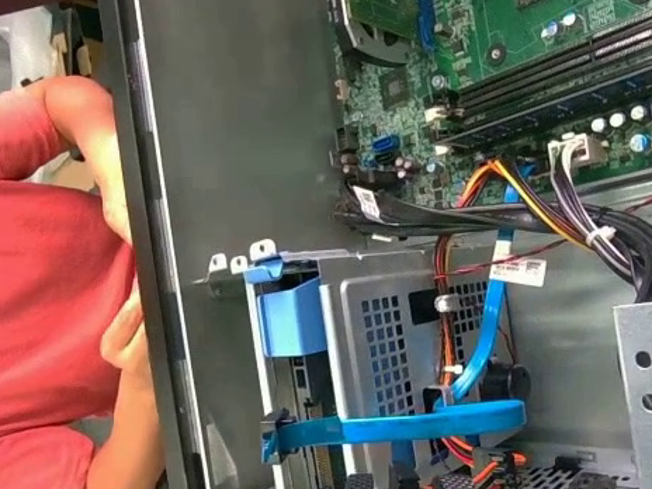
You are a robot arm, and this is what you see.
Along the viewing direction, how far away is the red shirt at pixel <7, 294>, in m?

The red shirt at pixel <7, 294> sits about 0.706 m away.

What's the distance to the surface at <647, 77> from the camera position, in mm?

229 mm, roughly.

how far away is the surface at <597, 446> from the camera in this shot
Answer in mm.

Its depth is about 288 mm.

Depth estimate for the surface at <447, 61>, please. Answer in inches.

It's about 12.9 in away.

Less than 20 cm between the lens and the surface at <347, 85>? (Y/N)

N.

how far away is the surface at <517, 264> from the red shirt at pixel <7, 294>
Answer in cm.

About 66.0 cm apart.

